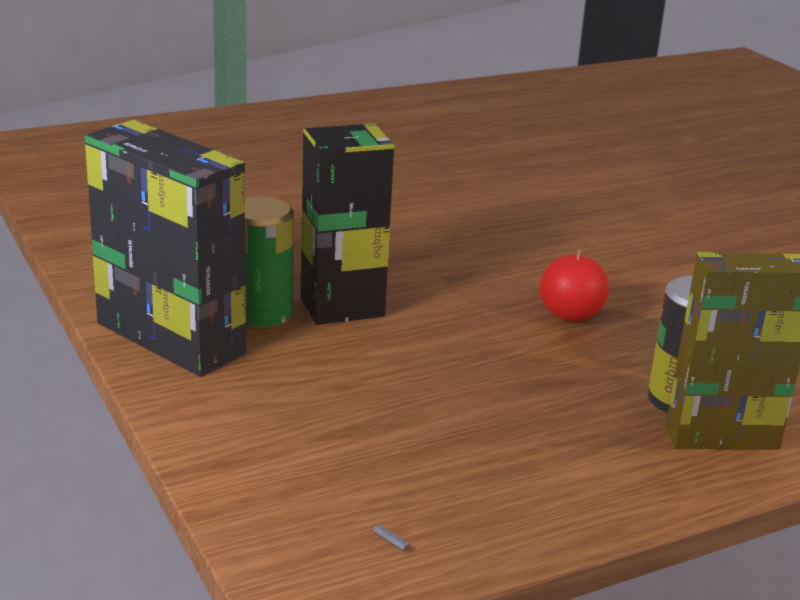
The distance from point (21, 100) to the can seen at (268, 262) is 3.29 m.
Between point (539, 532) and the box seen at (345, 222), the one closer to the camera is point (539, 532).
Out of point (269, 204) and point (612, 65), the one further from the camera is point (612, 65).
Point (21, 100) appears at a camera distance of 4.26 m.
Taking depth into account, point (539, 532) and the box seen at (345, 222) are 0.39 m apart.
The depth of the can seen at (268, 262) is 1.25 m.
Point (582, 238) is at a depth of 1.52 m.
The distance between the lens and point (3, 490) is 2.43 m.
